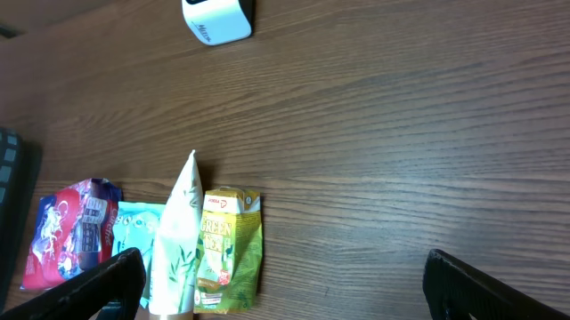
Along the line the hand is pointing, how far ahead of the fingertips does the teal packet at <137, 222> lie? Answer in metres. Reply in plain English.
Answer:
Depth-wise, along the approach, the teal packet at <137, 222> lies in front of the fingers by 0.238 metres.
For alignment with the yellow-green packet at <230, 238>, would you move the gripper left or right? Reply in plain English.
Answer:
To bring the tool in line with the yellow-green packet at <230, 238>, nudge it left.
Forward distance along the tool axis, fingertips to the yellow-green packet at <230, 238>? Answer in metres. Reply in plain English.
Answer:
The fingertips would draw level with the yellow-green packet at <230, 238> after a forward move of 0.171 metres.
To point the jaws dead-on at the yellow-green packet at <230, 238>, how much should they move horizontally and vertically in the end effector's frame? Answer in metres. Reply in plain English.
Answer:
The in-plane displacement from the gripper axis to the yellow-green packet at <230, 238> amounts to 0.056 metres to the left and 0.133 metres down.
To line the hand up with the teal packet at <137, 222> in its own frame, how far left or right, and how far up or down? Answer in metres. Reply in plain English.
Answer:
In gripper coordinates, pointing the fingers straight at the teal packet at <137, 222> calls for a shift of 0.193 metres to the left and 0.164 metres down.
